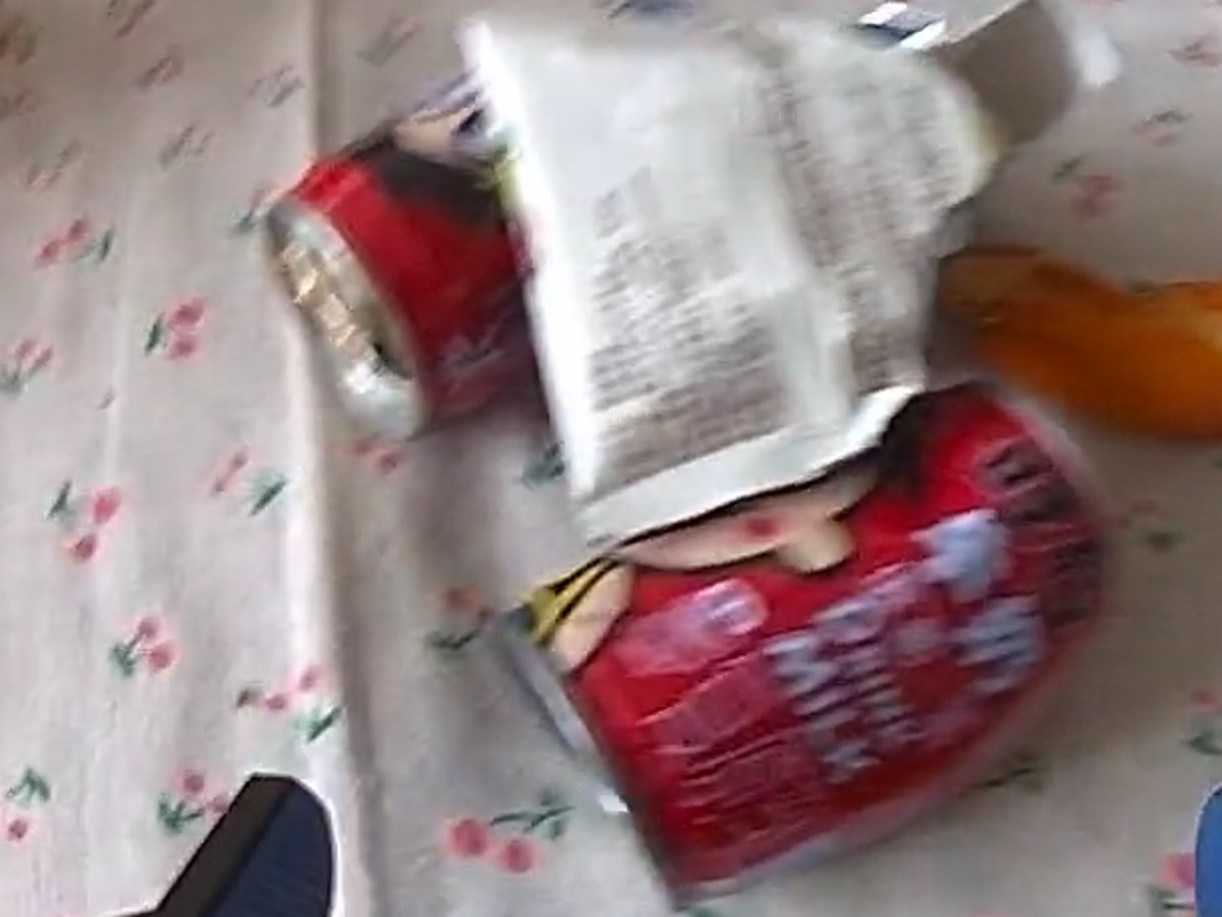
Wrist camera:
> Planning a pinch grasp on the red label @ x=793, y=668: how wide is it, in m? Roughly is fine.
I'd estimate 0.05 meters.
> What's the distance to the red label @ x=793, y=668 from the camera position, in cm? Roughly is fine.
16 centimeters, roughly.
